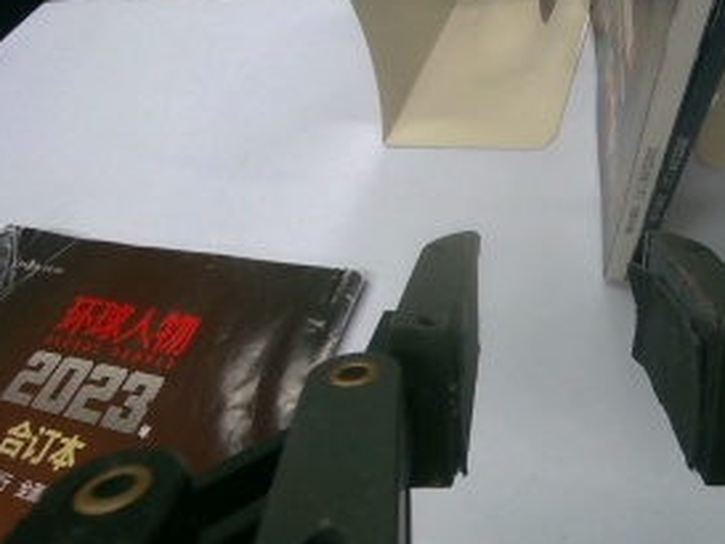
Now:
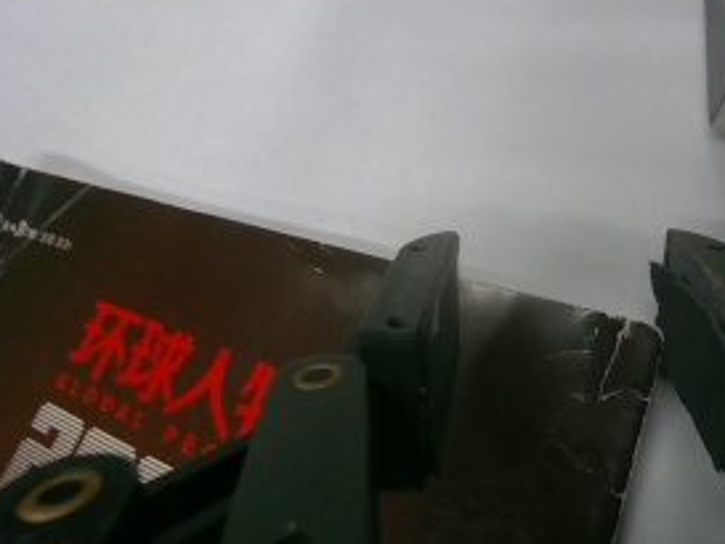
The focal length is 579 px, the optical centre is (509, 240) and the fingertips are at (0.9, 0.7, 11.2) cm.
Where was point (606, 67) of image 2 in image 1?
[544, 241]
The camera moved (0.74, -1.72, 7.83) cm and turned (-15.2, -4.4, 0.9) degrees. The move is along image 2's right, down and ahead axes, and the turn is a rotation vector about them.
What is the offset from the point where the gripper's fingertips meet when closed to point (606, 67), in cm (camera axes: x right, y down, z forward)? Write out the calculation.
Same point in image 1: (544, 241)
Lens distortion: small
Corrected for the turn = (544, 241) rotated by (15.2, 4.4, -0.9) degrees = (590, 82)
Parallax in x = 590 - 606 = -16 px
Pixels from centre = 590 - 509 = 81 px
Depth = (focal length × move right - pixels from centre × move ahead) / parallax = (579 × 0.74 - 81 × 7.83) / (-16) = (428.46 - 634.23) / (-16) = -205.77 / (-16) = 12.9 cm
Right of the camera = (x - centre x) × depth / focal length = (606 - 509) × 12.9 / 579 = 2.2 cm
Down from the camera = (y - centre y) × depth / focal length = (67 - 240) × 12.9 / 579 = -3.9 cm
From the fingertips = (right, down, depth) - fingertips = (2.2, -3.9, 12.9) - (0.9, 0.7, 11.2) = (1.3, -4.6, 1.7) cm
If I closed now, would that point be between the fingertips? no
